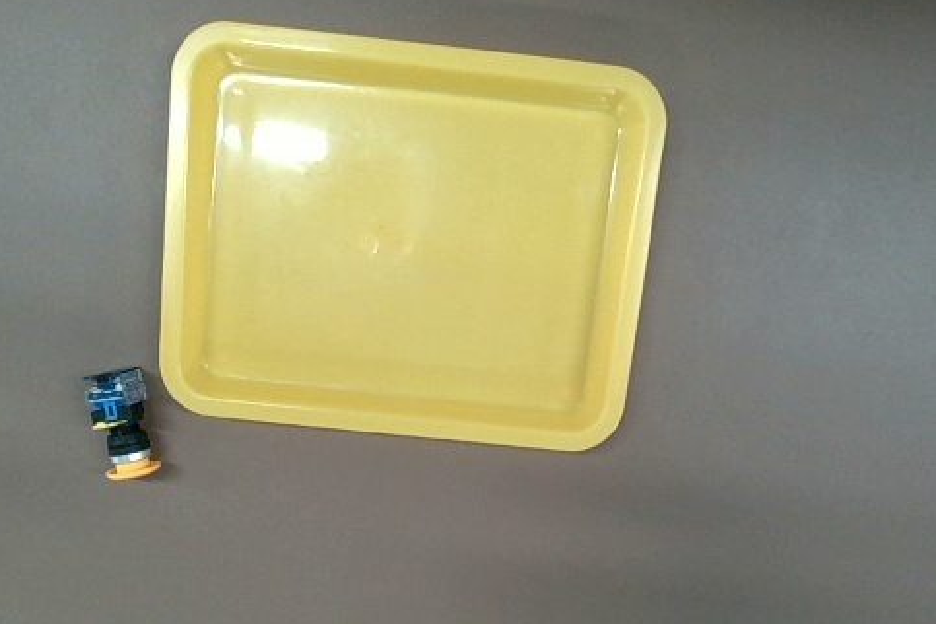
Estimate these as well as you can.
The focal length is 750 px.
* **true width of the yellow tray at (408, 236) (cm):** 34
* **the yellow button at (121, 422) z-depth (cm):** 54
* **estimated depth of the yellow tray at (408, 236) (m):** 0.54
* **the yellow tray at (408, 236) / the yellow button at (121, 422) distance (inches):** 10
